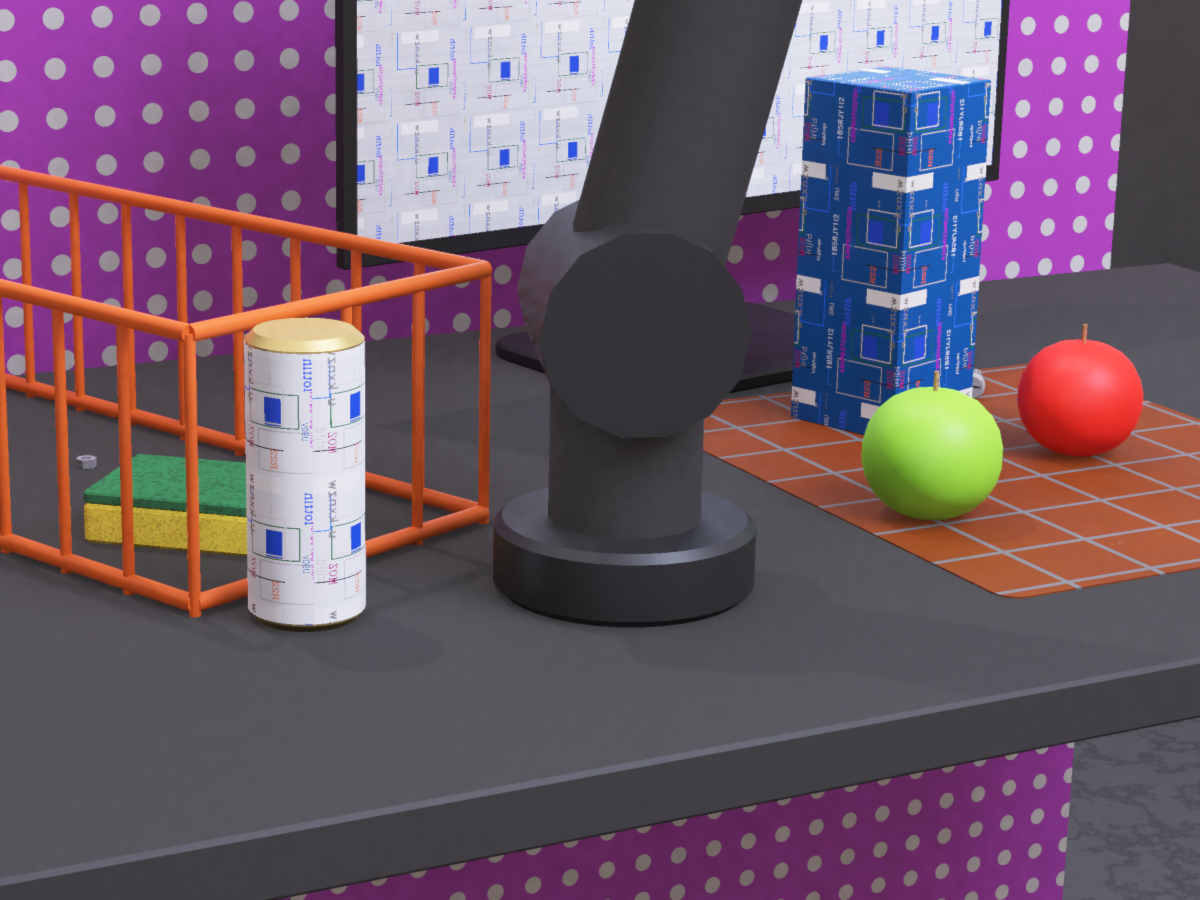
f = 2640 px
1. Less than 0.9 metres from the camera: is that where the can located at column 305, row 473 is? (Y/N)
N
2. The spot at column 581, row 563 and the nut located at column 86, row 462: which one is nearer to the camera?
the spot at column 581, row 563
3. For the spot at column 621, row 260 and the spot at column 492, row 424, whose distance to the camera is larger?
the spot at column 492, row 424
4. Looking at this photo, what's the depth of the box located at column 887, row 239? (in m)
1.48 metres
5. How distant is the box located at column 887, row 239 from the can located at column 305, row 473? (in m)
0.45 metres
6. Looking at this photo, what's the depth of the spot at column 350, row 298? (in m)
1.24 metres
